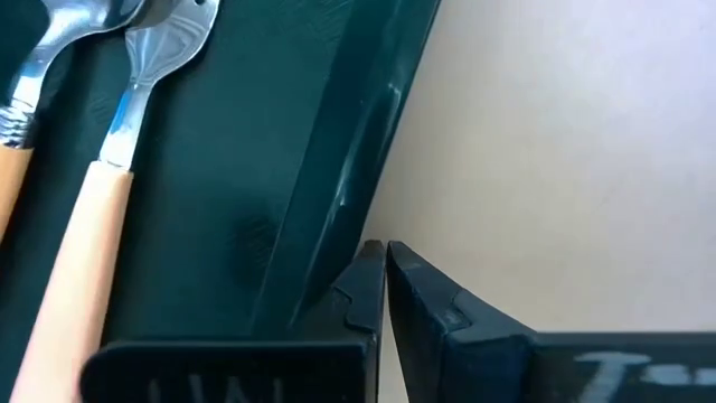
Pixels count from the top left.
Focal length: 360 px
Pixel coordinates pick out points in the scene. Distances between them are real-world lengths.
- spatial distance the spot at <382, 45> to the spot at <333, 17>: 2 cm
- spatial distance the spot at <685, 41> to the spot at <75, 168>: 19 cm
- spatial distance the spot at <389, 31> to the spot at <471, 322>: 9 cm
